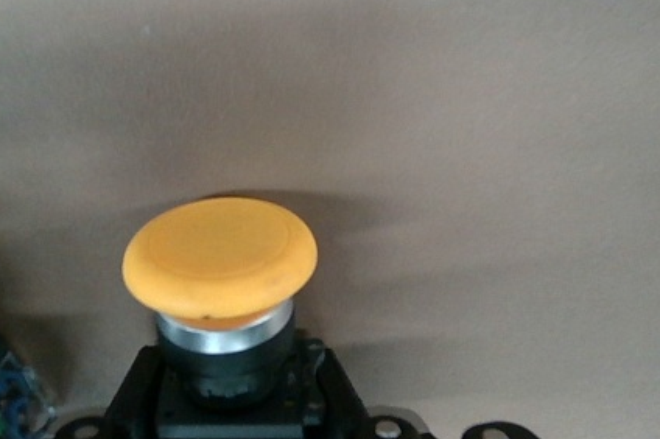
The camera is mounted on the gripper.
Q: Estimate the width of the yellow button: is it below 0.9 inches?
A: no
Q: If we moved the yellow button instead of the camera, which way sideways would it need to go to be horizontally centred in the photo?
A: right
